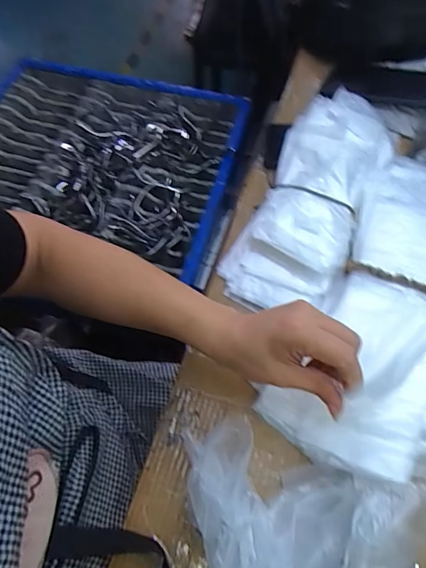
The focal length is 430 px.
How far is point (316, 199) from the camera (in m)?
0.496
